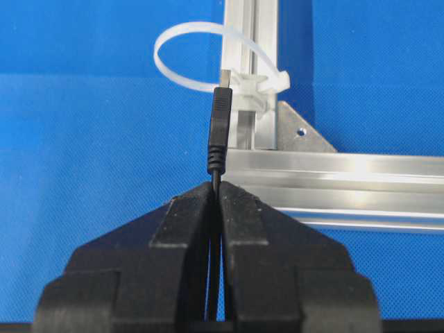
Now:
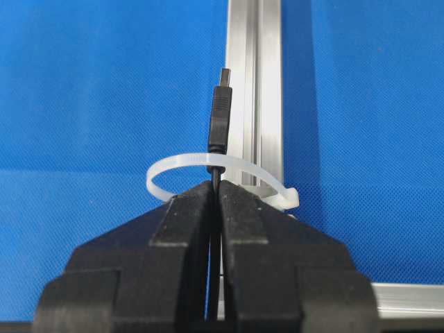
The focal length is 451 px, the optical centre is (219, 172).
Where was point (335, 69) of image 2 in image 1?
out of view
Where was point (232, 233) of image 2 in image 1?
on the gripper
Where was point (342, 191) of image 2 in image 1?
[333, 90]
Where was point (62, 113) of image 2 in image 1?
[80, 27]
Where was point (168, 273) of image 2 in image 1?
on the gripper
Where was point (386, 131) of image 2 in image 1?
[376, 40]
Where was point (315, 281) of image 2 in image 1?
on the gripper
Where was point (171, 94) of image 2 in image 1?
[179, 10]
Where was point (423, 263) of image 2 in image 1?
[404, 150]
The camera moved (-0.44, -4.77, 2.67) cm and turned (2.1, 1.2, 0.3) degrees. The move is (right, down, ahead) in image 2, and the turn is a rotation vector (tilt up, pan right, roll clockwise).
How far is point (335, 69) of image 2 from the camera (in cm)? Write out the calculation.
Same point in image 1: out of view, so can't triangulate
Depth ≈ 26.9 cm
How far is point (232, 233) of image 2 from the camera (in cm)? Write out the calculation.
Same point in image 1: it moves with the camera, so can't triangulate
Depth ≈ 9.0 cm
